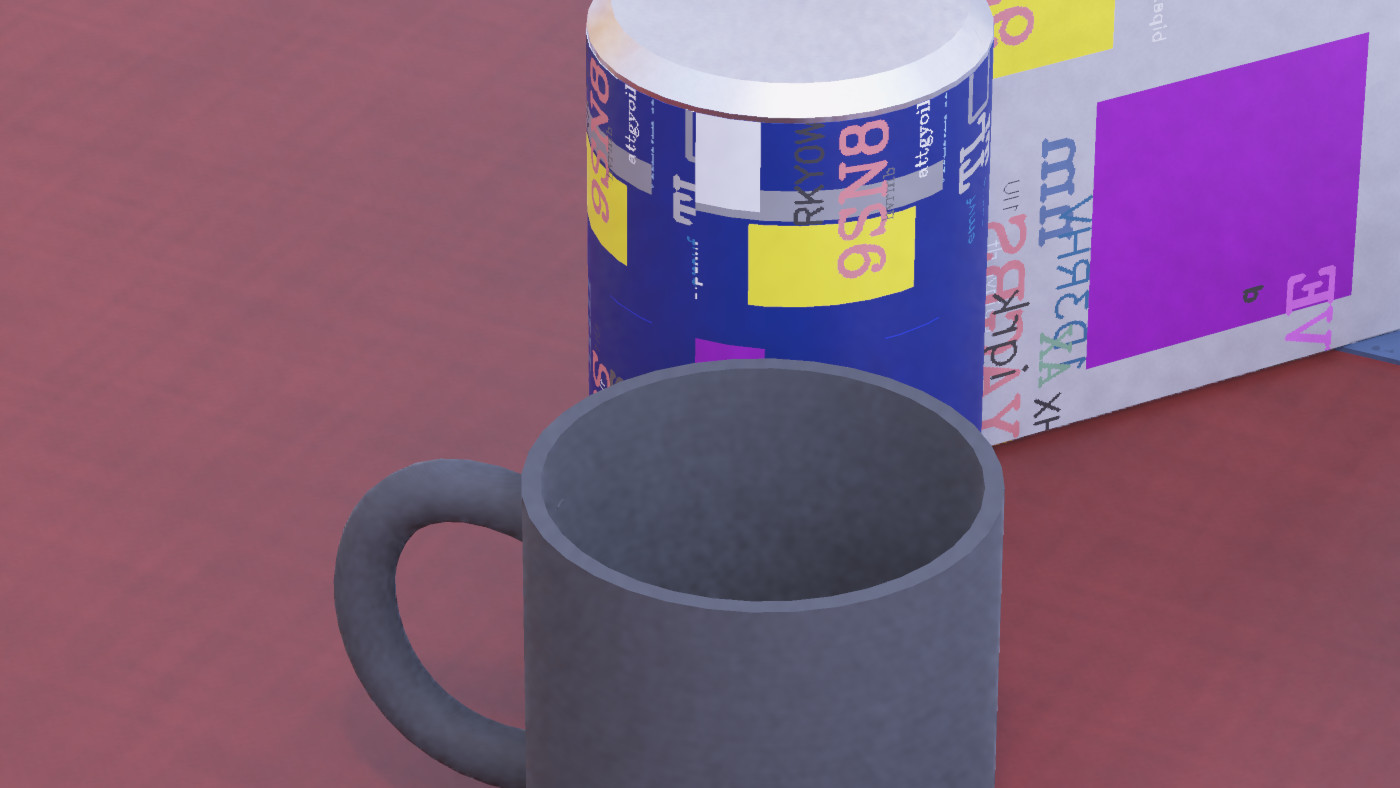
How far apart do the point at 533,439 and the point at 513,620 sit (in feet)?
0.198

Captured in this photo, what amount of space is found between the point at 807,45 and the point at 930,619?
108 mm

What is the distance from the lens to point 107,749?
98.1 cm

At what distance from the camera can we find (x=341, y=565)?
0.933m

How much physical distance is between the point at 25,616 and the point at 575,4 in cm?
25.0

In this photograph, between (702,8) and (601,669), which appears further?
(702,8)

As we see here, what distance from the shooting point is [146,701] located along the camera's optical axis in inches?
39.10

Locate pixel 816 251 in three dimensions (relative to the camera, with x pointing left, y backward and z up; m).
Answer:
(-0.019, -0.936, 0.023)

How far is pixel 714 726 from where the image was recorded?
0.877m

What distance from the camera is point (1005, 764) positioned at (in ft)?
3.208

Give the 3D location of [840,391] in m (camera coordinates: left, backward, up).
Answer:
(-0.022, -0.926, 0.000)

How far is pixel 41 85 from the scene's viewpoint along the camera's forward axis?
1.184m

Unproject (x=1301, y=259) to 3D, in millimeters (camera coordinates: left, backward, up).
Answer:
(-110, -1078, 25)

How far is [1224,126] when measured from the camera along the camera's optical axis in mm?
1053

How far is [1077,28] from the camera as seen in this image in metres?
1.026

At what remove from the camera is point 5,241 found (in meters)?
1.129

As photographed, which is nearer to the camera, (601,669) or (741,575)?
(601,669)

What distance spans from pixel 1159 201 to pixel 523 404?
123 millimetres

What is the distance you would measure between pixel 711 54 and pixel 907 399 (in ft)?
0.211

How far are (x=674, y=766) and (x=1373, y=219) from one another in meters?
0.252
